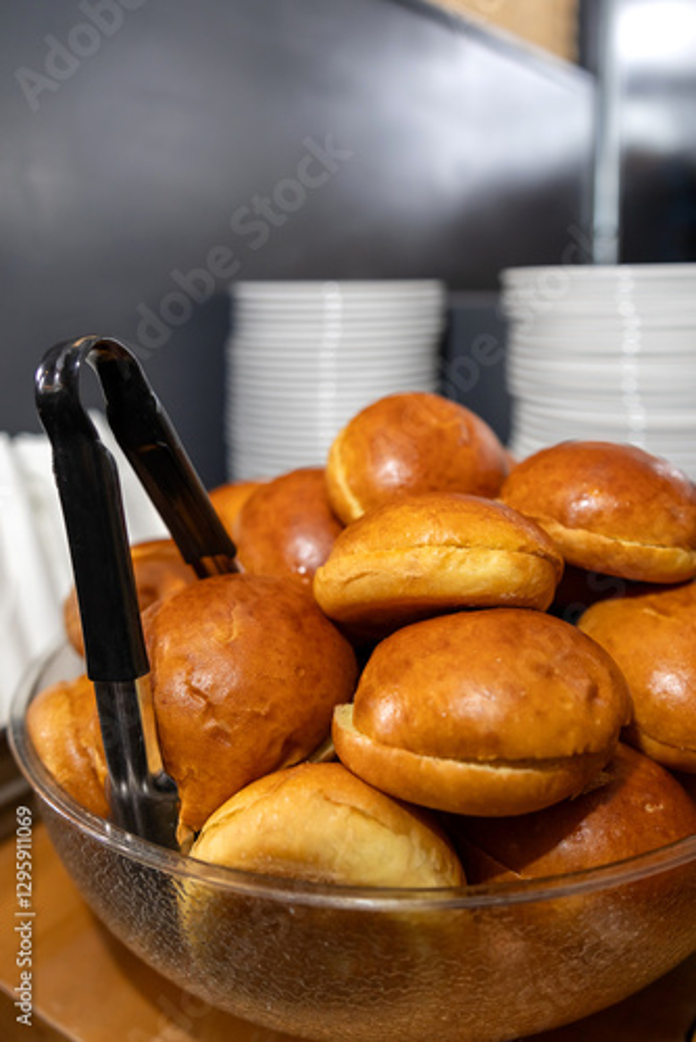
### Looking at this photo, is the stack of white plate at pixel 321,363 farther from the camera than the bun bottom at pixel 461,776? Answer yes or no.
Yes.

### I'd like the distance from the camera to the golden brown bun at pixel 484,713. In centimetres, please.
Approx. 48.2 centimetres.

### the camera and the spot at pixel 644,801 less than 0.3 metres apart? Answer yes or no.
No.

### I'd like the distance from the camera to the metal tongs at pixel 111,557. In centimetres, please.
Approx. 50.1 centimetres.

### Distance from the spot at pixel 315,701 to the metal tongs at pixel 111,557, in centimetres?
Approx. 9.9 centimetres.

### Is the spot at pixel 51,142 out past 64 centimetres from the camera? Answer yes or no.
Yes.

